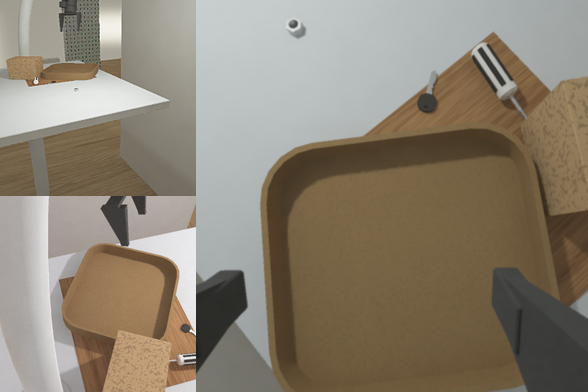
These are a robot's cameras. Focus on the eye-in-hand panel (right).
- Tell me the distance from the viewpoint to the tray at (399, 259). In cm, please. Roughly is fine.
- Approximately 31cm
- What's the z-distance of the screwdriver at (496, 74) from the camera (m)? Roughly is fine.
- Approximately 0.30m
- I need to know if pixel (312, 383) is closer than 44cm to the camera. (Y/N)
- Y
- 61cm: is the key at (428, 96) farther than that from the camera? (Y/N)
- N
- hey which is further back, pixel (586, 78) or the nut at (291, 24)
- The nut at (291, 24)
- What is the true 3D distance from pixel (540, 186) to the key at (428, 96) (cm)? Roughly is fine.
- Approximately 15cm
